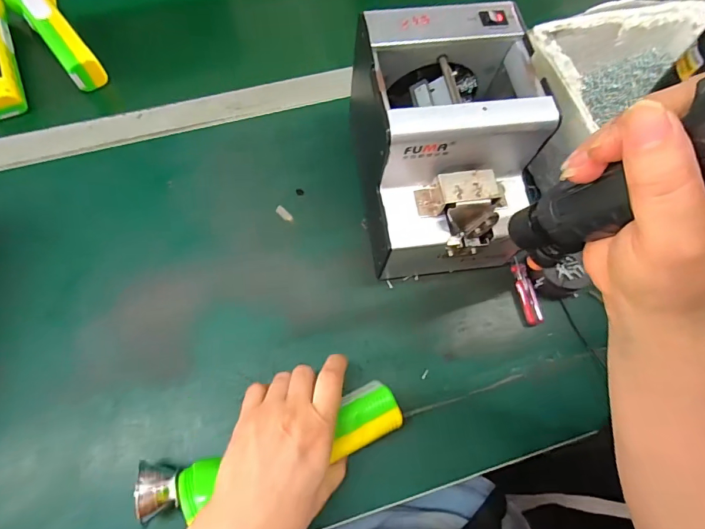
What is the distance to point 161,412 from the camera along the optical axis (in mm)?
342

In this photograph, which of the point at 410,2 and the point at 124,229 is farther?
the point at 410,2

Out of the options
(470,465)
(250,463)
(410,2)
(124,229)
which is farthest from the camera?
(410,2)

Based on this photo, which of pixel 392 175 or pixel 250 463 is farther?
pixel 392 175

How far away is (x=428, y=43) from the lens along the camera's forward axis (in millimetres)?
314

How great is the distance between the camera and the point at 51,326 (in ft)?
1.159

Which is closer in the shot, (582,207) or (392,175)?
(582,207)

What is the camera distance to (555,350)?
1.236 feet

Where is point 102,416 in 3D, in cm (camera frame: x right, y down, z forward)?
(-20.6, 12.5, 33.3)

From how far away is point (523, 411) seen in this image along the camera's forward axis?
365 mm

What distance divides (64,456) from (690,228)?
41.8cm

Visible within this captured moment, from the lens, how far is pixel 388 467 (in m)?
0.346

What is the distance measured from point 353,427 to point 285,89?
0.352 m

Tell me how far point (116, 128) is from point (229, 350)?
0.277m

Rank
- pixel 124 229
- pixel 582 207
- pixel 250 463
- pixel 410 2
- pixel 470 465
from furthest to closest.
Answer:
pixel 410 2 > pixel 124 229 > pixel 470 465 > pixel 250 463 > pixel 582 207

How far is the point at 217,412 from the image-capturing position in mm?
344

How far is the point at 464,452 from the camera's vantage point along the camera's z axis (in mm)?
359

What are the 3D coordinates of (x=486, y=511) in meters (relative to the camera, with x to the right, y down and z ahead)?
(0.128, 0.237, 0.408)

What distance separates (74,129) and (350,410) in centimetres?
40.4

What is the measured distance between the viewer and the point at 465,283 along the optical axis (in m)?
0.397

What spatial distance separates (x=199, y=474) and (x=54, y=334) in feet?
0.619

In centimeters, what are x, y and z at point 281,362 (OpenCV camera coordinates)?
(-6.3, 8.5, 35.8)

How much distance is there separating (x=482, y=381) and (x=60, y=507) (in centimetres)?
35.2
